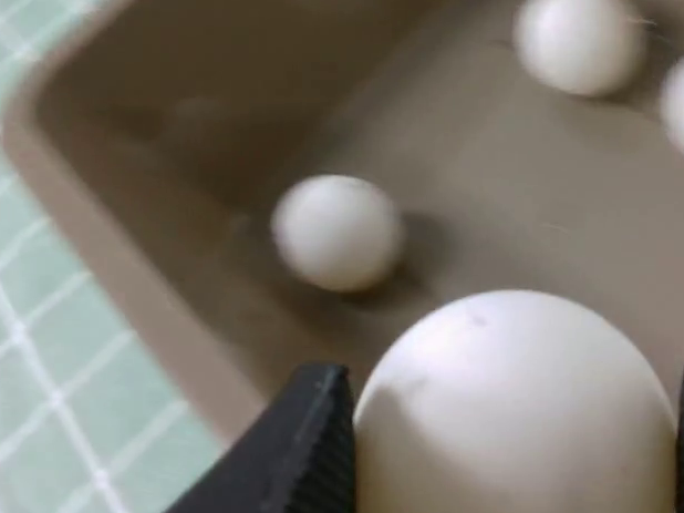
Q: I'd like to know the width of the white ball at (335, 224).
A: 4.6 centimetres.
Q: The white ball at (335, 224) is how far from the camera?
A: 33.2 centimetres.
